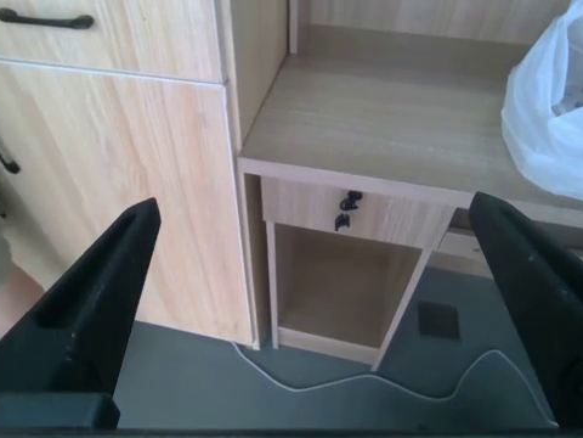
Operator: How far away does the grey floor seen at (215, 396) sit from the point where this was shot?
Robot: 101 cm
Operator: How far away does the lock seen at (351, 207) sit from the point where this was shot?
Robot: 59 cm
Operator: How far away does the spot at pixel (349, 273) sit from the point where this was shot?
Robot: 110 cm
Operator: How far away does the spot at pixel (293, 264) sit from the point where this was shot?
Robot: 110 cm
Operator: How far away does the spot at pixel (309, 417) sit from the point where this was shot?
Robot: 98 cm
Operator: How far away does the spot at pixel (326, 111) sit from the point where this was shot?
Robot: 65 cm
